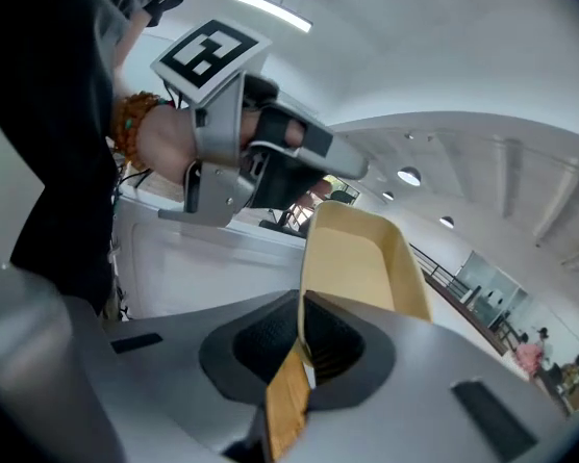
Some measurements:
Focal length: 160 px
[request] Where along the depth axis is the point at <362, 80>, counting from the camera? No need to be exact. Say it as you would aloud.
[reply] six feet
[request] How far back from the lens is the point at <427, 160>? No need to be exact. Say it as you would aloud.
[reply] eleven feet
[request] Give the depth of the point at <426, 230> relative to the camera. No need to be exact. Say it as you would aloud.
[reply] sixteen feet
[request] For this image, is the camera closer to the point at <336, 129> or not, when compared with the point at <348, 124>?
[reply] no
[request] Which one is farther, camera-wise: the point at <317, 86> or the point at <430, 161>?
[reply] the point at <430, 161>
